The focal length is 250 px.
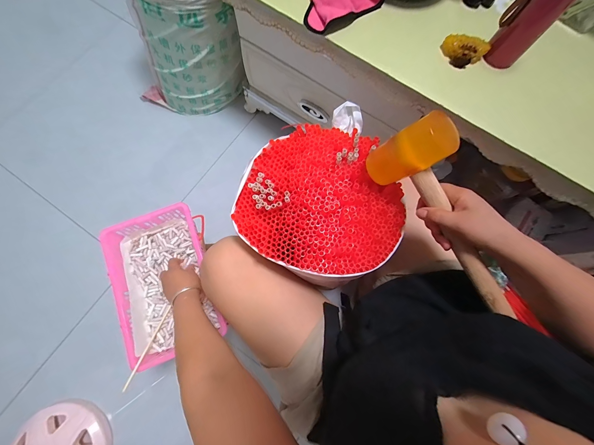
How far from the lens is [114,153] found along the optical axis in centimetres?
100.9

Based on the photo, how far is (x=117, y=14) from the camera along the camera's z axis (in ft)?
3.877

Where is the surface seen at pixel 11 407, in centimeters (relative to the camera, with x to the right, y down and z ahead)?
(-92.5, 60.1, 81.3)

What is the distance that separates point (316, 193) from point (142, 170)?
907 millimetres

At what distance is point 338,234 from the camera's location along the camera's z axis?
415 mm

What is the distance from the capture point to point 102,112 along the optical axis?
1.054 m

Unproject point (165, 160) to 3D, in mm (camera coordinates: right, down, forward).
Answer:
(-543, -255, 1040)

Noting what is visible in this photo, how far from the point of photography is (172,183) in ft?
3.441

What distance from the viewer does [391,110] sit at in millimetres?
603

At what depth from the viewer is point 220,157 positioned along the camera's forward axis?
105.9 centimetres

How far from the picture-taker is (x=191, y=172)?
105.9 cm

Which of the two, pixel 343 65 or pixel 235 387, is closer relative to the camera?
pixel 235 387

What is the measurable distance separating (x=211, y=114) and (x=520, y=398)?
116.7cm

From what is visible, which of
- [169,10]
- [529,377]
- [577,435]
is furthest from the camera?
[169,10]

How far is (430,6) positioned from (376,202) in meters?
0.531

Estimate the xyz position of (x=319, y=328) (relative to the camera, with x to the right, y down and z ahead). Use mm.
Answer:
(39, 183, 432)

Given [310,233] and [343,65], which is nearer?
[310,233]

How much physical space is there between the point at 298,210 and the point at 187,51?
2.350 feet

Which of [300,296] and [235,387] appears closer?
[235,387]

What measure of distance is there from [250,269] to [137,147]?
0.917 metres

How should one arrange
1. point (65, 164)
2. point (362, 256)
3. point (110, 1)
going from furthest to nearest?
point (110, 1) > point (65, 164) > point (362, 256)

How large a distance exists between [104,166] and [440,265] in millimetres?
1195

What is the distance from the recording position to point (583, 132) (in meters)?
0.568
